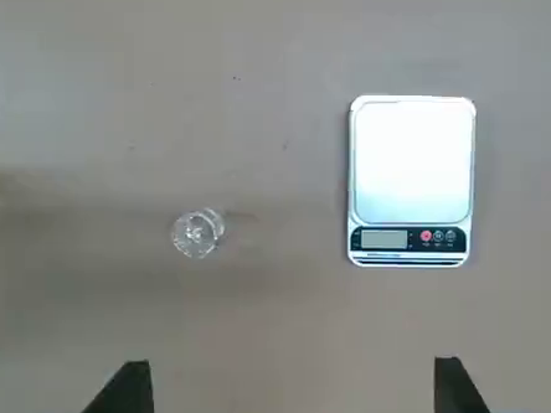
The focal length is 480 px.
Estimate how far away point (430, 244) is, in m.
0.575
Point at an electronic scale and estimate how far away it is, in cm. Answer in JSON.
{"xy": [412, 142], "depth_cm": 54.8}
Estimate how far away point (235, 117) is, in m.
0.576
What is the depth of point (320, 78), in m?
0.572
